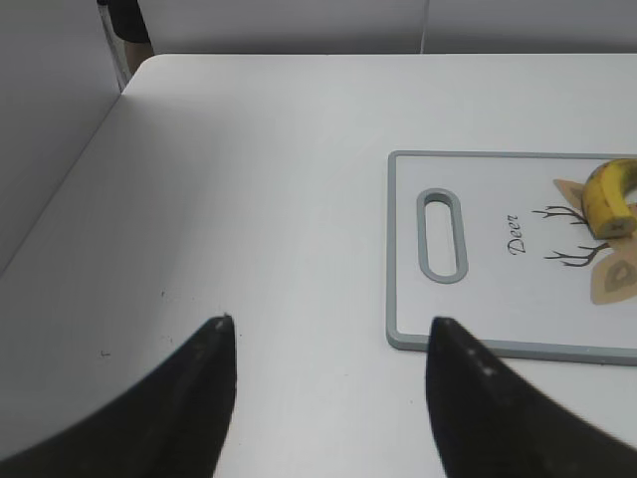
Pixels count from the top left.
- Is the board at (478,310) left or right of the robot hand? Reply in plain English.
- Relative to the gripper, the board at (478,310) is on the right.
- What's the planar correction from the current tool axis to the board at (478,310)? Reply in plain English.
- The sideways and vertical offset from the gripper's axis to the board at (478,310) is 0.12 m right and 0.13 m down.
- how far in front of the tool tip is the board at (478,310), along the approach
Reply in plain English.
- Measured along the approach axis, the fingertips are short of the board at (478,310) by 0.24 m.
